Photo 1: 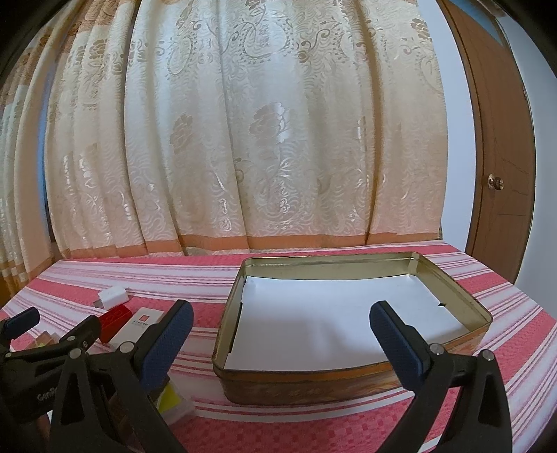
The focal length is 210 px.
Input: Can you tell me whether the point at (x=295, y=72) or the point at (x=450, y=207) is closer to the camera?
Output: the point at (x=295, y=72)
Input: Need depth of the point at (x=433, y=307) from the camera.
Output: 23.1 cm
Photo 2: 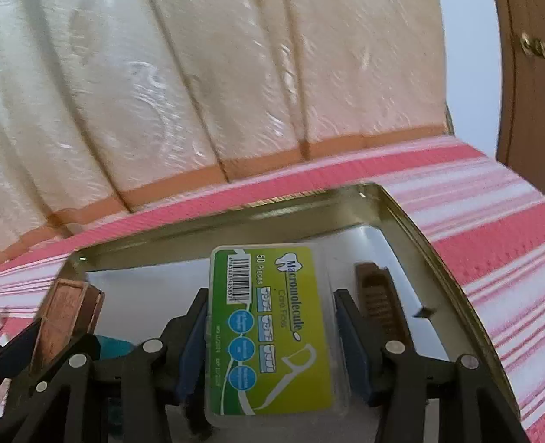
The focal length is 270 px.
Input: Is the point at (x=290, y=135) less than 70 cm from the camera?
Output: yep
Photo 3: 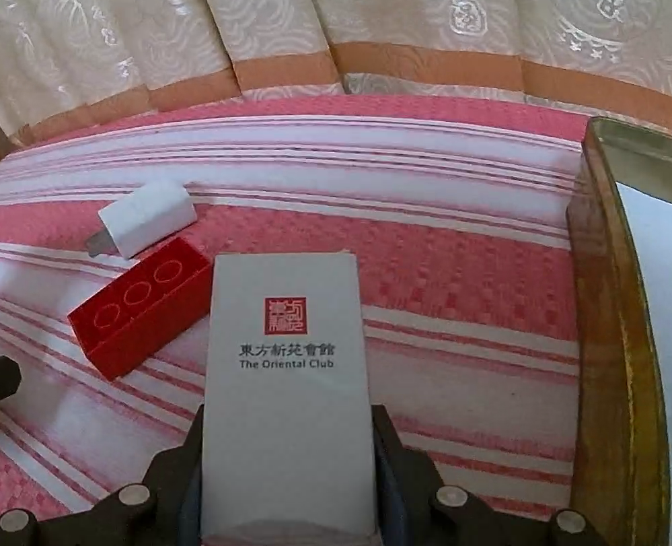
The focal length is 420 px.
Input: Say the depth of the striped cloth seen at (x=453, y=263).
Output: 17.4 cm
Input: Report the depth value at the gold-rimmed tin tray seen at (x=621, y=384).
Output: 8.5 cm
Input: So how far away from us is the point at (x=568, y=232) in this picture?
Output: 18.0 cm
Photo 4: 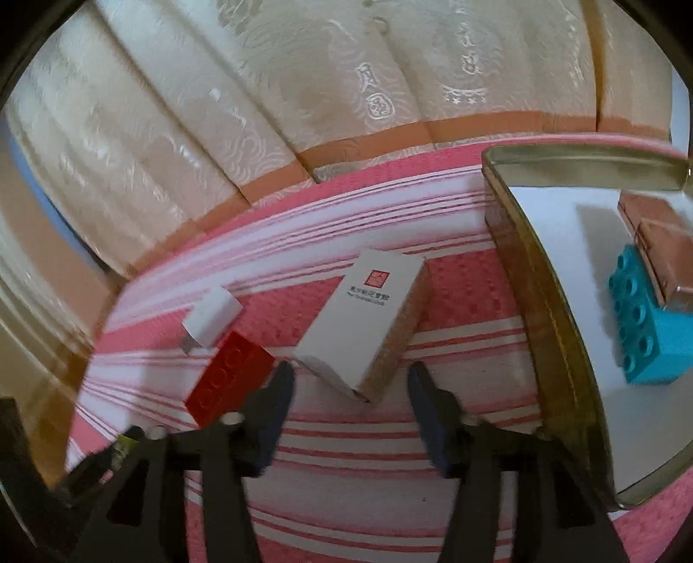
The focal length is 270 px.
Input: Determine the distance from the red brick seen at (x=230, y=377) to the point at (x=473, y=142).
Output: 33.1 cm
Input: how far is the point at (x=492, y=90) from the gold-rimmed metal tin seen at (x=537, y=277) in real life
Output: 26.0 cm
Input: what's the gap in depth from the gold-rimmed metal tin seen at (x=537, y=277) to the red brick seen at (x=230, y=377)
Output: 5.7 cm
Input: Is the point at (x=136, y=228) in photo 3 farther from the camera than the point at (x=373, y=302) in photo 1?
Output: nope
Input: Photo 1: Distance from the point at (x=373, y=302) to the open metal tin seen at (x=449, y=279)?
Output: 11.7 cm
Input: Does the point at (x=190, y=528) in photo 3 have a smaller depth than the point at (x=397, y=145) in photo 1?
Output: yep
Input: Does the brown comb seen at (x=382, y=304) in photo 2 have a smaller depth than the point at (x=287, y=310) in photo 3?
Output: nope
